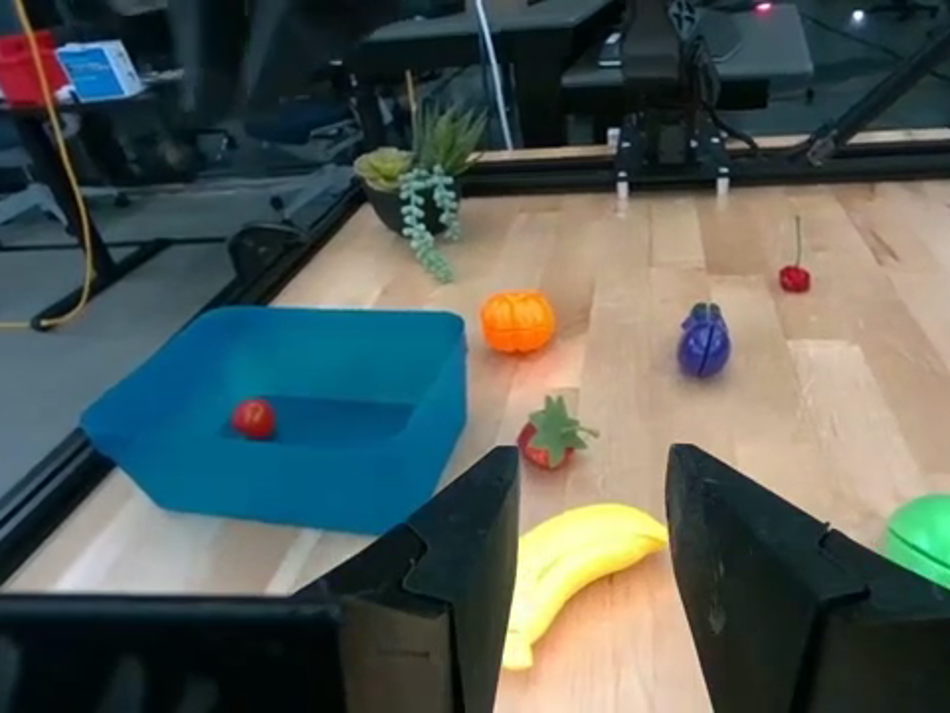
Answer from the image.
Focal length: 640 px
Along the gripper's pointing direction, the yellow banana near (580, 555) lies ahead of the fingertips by 5 inches.
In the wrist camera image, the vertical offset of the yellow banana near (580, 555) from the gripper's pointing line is 5 inches down.
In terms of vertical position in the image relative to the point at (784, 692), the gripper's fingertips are further up.
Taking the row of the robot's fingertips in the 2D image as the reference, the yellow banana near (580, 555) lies below it.
